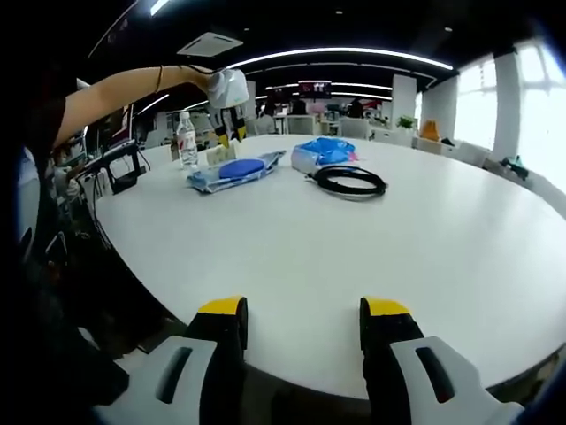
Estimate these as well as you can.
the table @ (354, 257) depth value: 17.4 centimetres
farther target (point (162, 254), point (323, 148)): Point (323, 148)
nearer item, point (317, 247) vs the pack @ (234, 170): Point (317, 247)
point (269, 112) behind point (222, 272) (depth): 302.5 centimetres
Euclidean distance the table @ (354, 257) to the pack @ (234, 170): 31.2 centimetres
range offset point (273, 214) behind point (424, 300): 12.7 centimetres
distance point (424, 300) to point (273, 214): 20.3 centimetres
